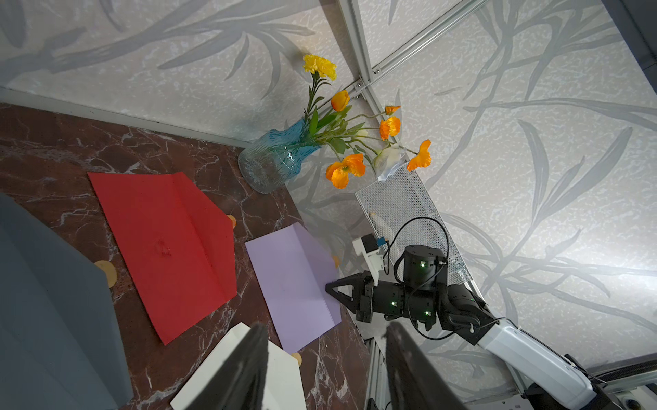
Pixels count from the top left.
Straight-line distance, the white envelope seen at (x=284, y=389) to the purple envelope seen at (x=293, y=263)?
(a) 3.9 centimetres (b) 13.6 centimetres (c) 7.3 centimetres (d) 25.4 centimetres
d
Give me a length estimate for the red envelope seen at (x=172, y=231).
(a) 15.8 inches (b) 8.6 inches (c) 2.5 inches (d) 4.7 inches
b
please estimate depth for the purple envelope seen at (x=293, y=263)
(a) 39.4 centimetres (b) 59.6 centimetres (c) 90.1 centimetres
b
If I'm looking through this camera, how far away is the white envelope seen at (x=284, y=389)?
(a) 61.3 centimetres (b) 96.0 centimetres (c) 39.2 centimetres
c
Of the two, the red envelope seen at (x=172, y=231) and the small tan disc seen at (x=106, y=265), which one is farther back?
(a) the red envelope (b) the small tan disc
a
